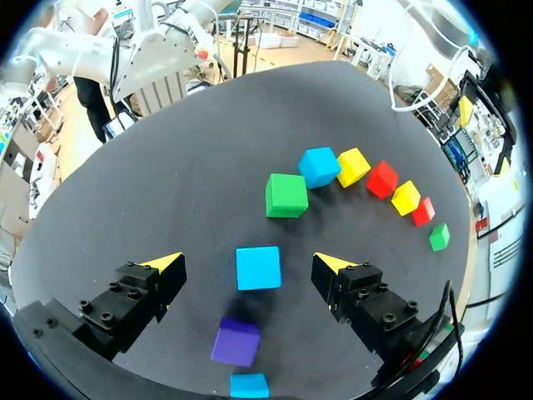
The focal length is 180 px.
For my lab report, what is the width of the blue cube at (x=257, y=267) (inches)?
1 inch.
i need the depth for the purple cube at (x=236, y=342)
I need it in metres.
0.09 metres.
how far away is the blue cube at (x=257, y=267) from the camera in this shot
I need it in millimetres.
112 millimetres.
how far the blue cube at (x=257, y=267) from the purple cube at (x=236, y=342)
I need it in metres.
0.06 metres.
